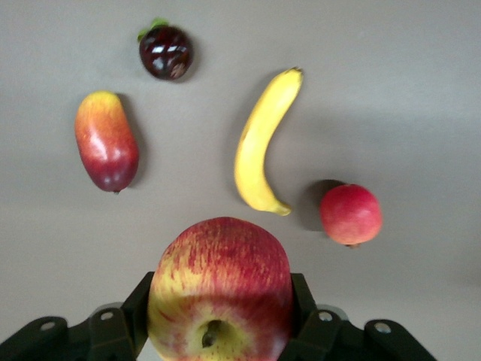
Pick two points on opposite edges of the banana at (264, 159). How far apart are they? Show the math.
Physical size ≈ 16.6 cm
Edge pixels: (260, 210), (272, 79)
Size in pixels = sqrt((272 - 260)^2 + (210 - 79)^2) = 132 px
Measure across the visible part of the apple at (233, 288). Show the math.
Physical size ≈ 6.1 cm
Edge pixels: (149, 288), (291, 288)
Size in pixels = 291 - 149 = 142 px
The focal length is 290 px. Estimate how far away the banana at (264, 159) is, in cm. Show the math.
Distance = focal length * physical size / size in pixels = 290 * 16.6 / 132 = 36.5 cm
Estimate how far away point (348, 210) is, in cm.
34.9
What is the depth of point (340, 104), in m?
0.381
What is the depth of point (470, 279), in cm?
46.1
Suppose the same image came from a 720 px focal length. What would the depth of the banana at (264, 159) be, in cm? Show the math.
Distance = focal length * physical size / size in pixels = 720 * 16.6 / 132 = 90.5 cm
